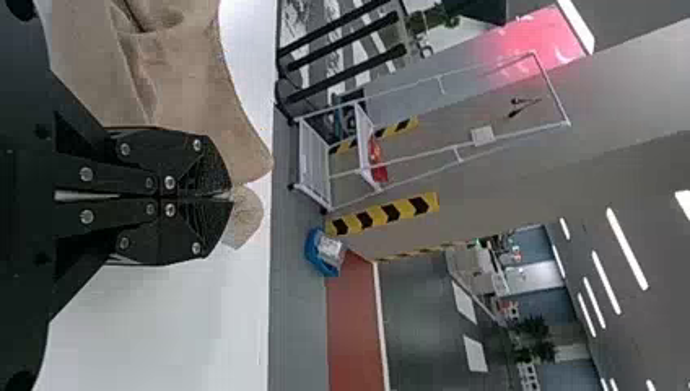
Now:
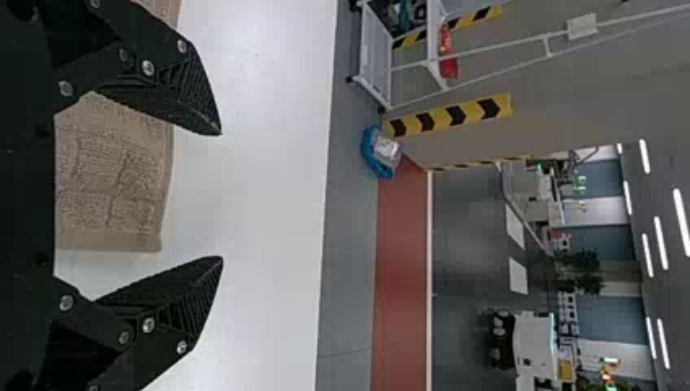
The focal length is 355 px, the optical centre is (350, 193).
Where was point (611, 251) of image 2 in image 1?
[555, 314]
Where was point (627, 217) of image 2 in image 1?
[562, 279]
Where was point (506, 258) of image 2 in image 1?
[460, 337]
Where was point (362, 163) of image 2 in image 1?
[307, 264]
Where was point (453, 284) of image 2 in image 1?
[410, 374]
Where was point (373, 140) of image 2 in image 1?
[317, 242]
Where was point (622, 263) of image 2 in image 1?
[567, 325]
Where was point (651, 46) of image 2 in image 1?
[536, 151]
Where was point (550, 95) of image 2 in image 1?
[468, 192]
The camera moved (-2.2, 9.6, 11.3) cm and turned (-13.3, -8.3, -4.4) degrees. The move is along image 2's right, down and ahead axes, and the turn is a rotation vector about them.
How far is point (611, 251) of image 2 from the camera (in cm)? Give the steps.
In image 1: (555, 314)
Lens distortion: small
With the camera's turn undone = (555, 314) rotated by (13.3, 8.3, 4.4) degrees = (608, 252)
Parallax in x = 608 − 611 = -3 px, too small to triangulate
Estimated depth ≈ 1168.7 cm
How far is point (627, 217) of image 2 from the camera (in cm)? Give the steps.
In image 1: (562, 279)
Lens distortion: small
With the camera's turn undone = (562, 279) rotated by (13.3, 8.3, 4.4) degrees = (625, 218)
Parallax in x = 625 − 627 = -2 px, too small to triangulate
Estimated depth ≈ 1102.4 cm
